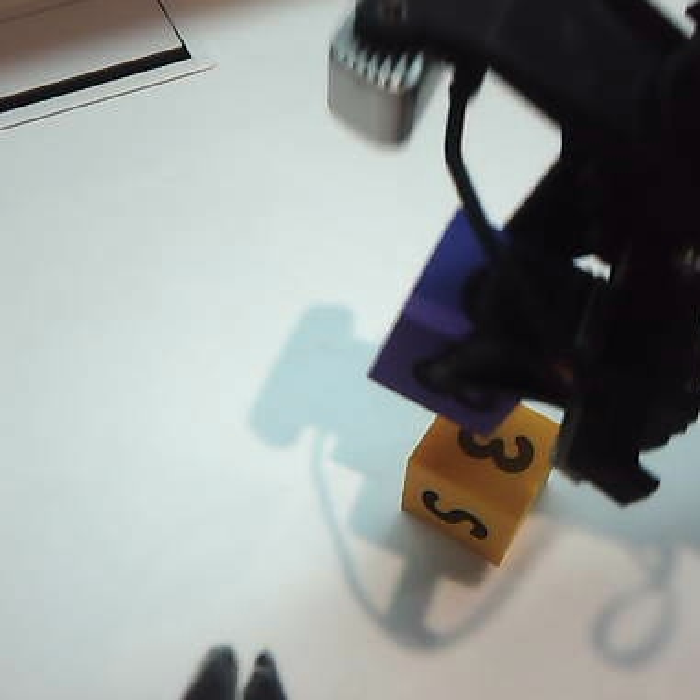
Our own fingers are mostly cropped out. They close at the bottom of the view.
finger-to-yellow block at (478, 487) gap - 253 mm
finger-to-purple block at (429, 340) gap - 192 mm
